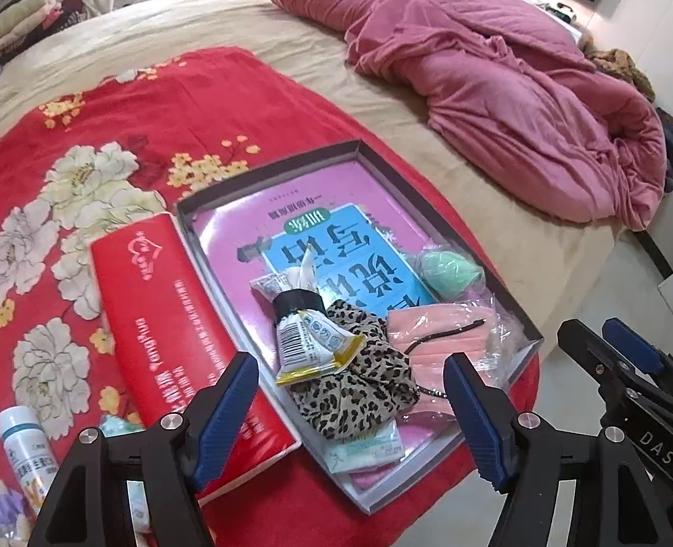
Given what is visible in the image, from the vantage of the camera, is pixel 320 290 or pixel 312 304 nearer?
pixel 312 304

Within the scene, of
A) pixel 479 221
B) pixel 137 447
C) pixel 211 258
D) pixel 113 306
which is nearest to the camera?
pixel 137 447

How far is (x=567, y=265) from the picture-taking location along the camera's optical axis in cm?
36.9

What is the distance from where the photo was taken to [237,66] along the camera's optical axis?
47.1 cm

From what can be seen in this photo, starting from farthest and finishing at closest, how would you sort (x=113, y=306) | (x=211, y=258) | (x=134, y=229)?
(x=211, y=258) > (x=134, y=229) > (x=113, y=306)

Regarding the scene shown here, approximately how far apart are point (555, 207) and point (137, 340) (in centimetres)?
52.8

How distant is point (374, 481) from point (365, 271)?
0.600ft

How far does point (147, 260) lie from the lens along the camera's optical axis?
17.4 cm

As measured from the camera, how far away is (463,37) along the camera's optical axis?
15.33 inches

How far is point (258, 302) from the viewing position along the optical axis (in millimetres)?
261

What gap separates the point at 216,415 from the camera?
82 millimetres

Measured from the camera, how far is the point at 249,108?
407 mm

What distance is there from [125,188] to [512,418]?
0.401 metres

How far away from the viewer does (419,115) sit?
0.489m

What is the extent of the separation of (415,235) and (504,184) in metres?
0.203

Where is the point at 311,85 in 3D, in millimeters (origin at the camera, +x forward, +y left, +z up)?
(497, 49, 338)

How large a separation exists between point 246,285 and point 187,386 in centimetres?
13.3

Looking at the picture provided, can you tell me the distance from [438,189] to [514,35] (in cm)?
48.6

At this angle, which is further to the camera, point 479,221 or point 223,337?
point 479,221

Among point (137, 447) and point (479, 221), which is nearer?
point (137, 447)

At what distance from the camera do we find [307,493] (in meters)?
0.187

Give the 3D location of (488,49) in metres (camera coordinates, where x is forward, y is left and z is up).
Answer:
(0.394, -0.254, 0.386)

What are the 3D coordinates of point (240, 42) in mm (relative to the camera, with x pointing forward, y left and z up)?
(572, 232, 538)
